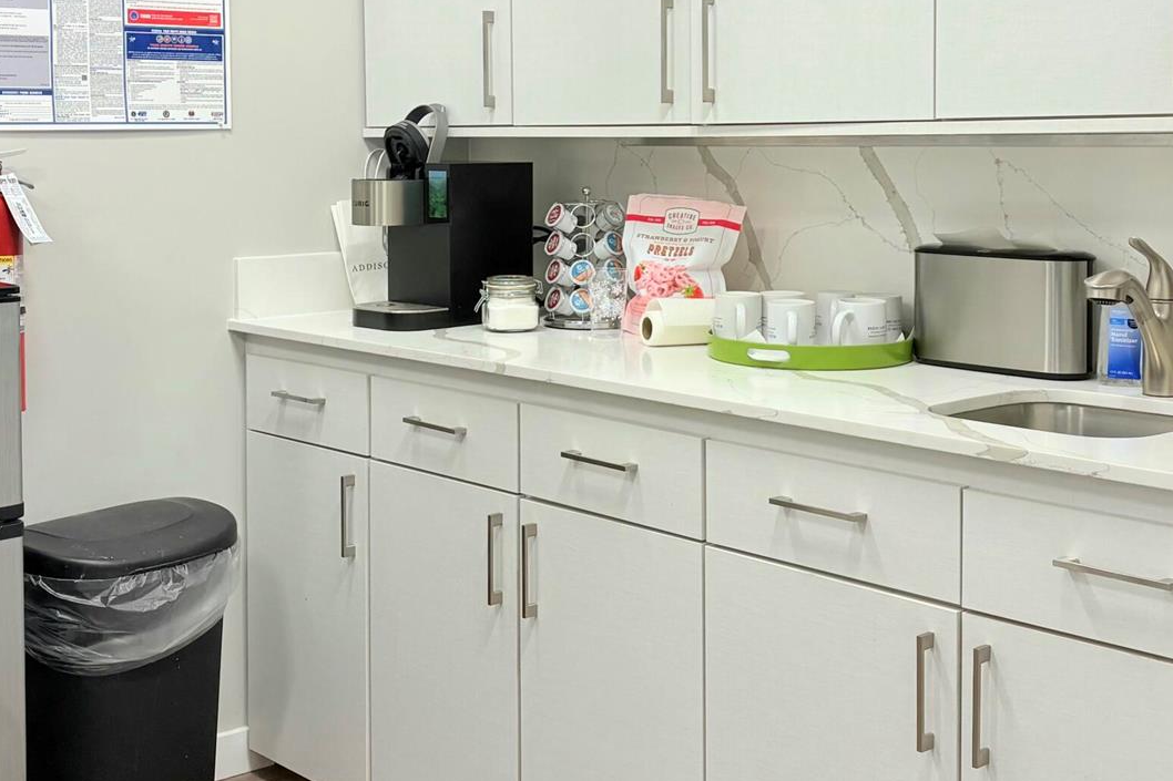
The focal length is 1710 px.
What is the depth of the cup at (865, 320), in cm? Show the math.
Edges: (827, 324), (899, 324)
Real size ≈ 11.8 cm
Size in the image = 899 - 827 = 72 px
Depth = focal length * real size / size in the image = 1710 * 11.8 / 72 = 280.2 cm
